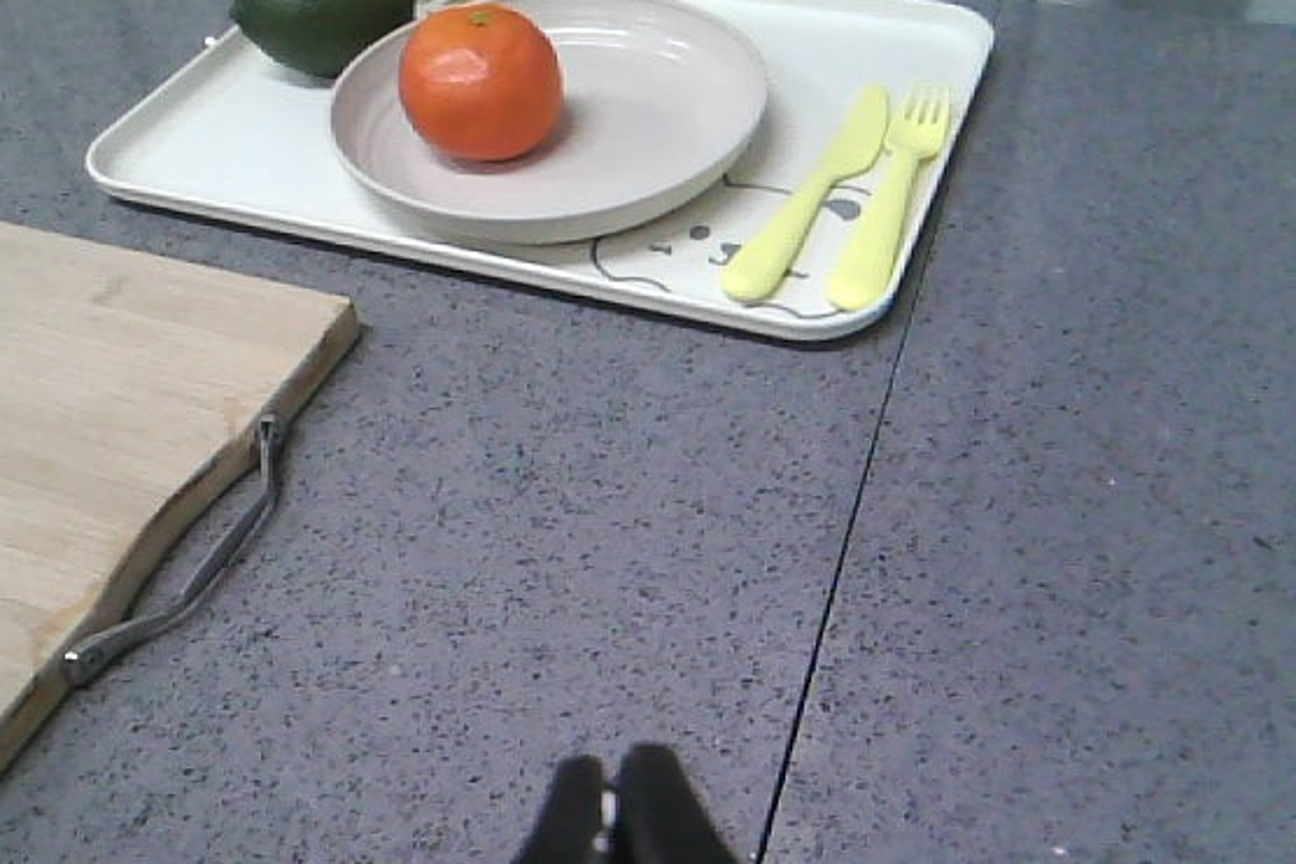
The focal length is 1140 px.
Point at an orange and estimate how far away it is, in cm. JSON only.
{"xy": [479, 73], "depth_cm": 48.1}
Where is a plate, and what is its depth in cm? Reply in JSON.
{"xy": [665, 85], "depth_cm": 56.3}
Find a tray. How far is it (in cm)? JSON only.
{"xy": [229, 143], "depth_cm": 55.2}
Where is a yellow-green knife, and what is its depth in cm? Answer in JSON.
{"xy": [751, 273], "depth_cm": 45.4}
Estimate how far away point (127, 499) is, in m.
0.383
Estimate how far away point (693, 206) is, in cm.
49.8
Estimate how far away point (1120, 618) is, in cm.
34.9
